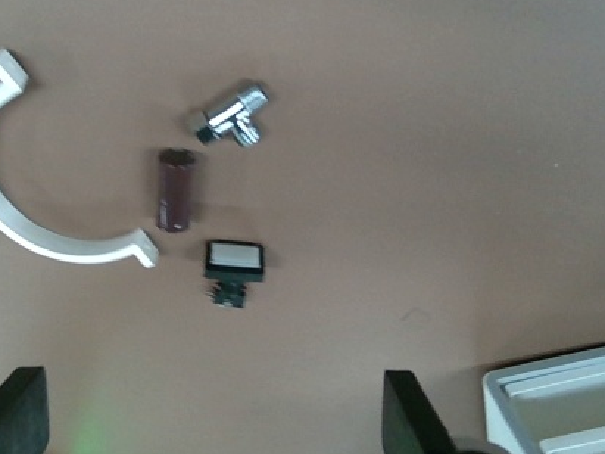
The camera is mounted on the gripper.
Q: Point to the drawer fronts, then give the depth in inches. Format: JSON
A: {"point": null, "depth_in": null}
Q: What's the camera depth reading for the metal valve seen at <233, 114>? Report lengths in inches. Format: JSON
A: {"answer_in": 16.1}
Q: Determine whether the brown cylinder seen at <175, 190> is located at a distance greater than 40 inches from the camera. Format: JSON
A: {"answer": false}
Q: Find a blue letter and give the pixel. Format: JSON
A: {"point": null}
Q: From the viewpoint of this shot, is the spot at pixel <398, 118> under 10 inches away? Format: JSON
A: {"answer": false}
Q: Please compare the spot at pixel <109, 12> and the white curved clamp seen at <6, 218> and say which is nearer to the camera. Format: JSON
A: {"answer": "spot at pixel <109, 12>"}
